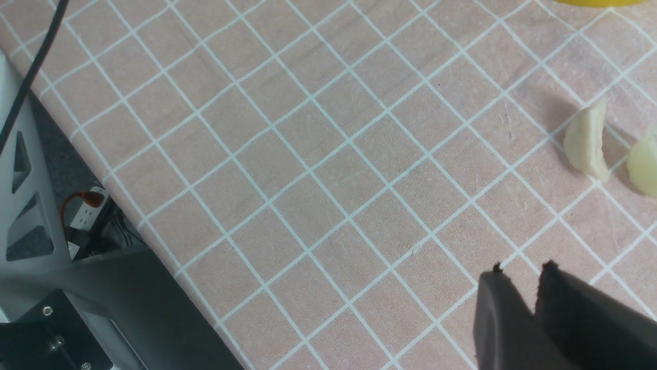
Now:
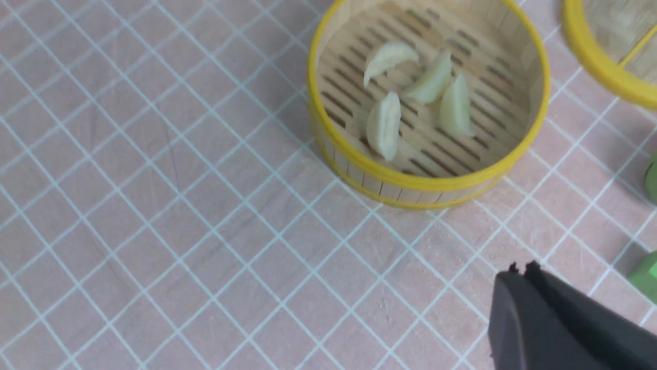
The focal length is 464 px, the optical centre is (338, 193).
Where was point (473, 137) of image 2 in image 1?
out of view
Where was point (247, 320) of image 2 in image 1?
[347, 122]
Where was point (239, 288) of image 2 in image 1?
[340, 90]
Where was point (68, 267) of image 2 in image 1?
[154, 53]
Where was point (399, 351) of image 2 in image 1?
[521, 169]
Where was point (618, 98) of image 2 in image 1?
out of view
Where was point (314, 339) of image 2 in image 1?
[422, 149]
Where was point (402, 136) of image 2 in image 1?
out of view
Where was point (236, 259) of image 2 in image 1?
[338, 60]
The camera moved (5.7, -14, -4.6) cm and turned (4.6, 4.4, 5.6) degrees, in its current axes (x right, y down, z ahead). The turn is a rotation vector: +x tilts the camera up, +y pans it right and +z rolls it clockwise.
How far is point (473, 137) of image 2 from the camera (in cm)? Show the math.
Same point in image 1: out of view, so can't triangulate
Depth by eye ≈ 44.1 cm
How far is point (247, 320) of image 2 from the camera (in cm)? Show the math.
Same point in image 1: (347, 122)
Lens distortion: small
Corrected for the turn = (347, 122) rotated by (-4.6, -4.4, -5.6) degrees = (306, 161)
Shift in y = 161 - 320 = -159 px
Pixels from centre = 161 - 193 = -32 px
Depth = (focal length × move down - pixels from centre × move ahead) / shift = (464 × (-14) - (-32) × (-4.6)) / (-159) = (-6496 - 147.2) / (-159) = -6643.2 / (-159) = 41.8 cm
